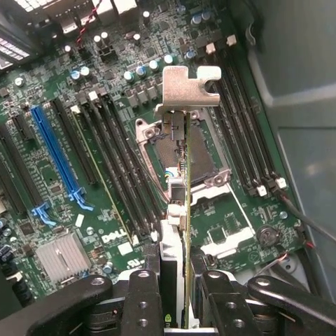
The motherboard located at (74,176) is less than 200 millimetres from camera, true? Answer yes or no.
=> No
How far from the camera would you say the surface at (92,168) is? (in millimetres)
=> Roughly 277 millimetres
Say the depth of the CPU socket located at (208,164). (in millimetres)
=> Roughly 282 millimetres
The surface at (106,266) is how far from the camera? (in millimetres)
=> Roughly 291 millimetres
